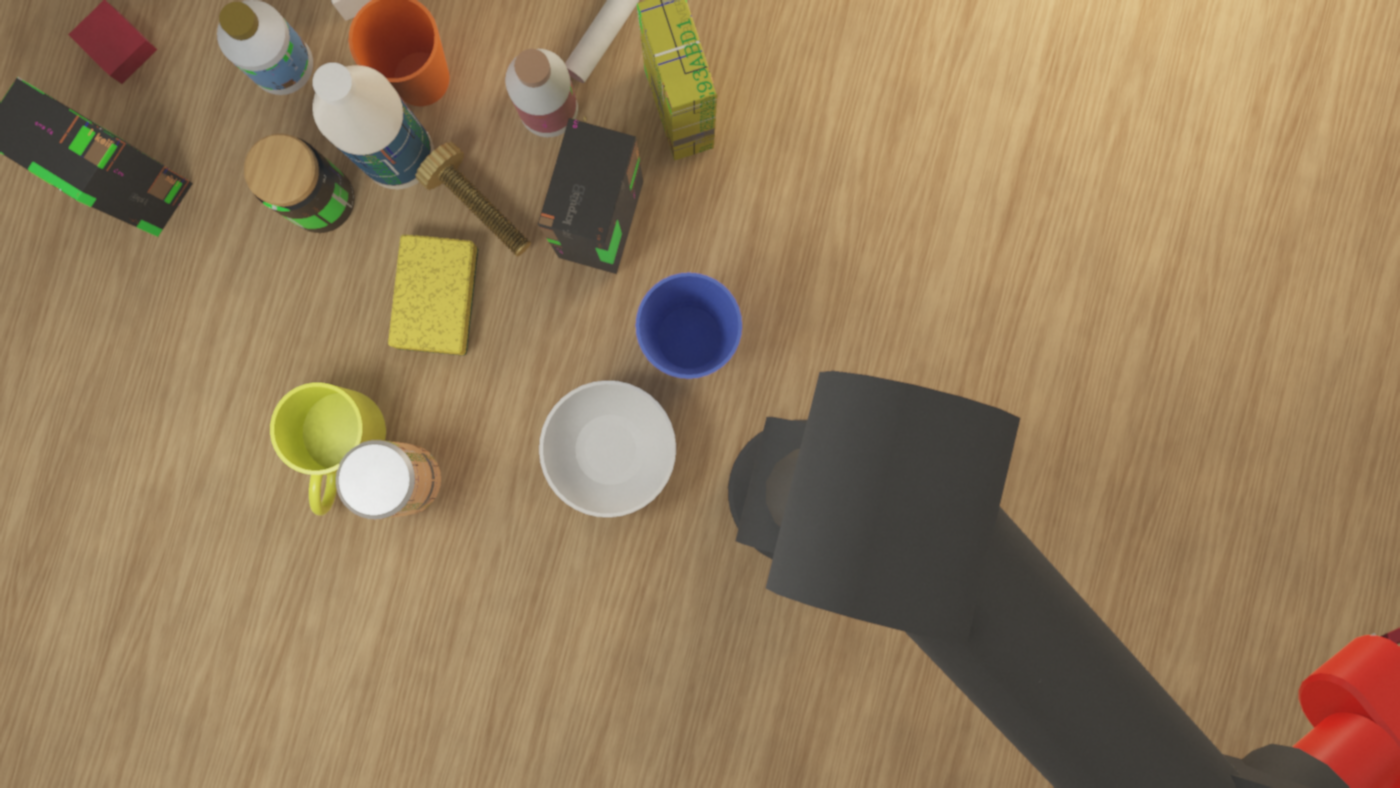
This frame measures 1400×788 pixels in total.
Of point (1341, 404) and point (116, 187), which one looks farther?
point (1341, 404)

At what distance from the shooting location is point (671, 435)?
1166 millimetres

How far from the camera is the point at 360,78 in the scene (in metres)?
1.042

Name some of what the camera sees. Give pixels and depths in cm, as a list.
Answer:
- box (678, 76): 105.6 cm
- block (112, 42): 120.6 cm

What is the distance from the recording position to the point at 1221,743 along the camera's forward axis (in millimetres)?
1197

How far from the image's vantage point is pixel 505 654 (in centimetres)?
119.9

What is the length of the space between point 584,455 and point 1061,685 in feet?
2.130

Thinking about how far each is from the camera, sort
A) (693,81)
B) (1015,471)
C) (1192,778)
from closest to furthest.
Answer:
(1192,778) < (693,81) < (1015,471)

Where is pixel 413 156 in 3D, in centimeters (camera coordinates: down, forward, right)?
(-21.2, 116.4, -25.6)

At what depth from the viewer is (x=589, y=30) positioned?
47.80 inches

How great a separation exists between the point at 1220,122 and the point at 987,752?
631 millimetres

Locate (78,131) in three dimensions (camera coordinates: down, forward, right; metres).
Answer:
(-0.214, 1.062, -0.507)

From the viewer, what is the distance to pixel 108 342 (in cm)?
121.5

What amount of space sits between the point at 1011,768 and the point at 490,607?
0.501 metres

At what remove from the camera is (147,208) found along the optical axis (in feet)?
3.846

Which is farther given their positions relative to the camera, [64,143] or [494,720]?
[494,720]

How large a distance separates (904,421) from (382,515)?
619 mm

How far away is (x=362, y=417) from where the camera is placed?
44.51 inches
